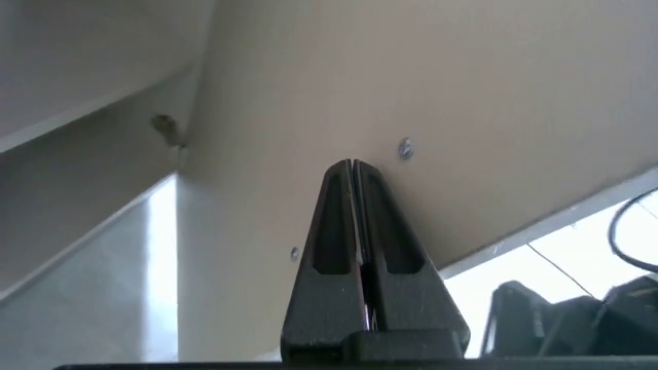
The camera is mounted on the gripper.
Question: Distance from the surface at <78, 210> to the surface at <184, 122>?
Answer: 0.221m

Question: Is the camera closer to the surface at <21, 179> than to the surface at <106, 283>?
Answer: yes

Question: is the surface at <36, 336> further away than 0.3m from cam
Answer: yes

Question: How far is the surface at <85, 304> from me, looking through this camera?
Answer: 0.599m

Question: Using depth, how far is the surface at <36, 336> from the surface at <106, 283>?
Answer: 0.124m

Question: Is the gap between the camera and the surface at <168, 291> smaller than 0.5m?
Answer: no

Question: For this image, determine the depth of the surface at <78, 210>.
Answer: 0.536m

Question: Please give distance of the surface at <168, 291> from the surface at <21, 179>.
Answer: 0.319m

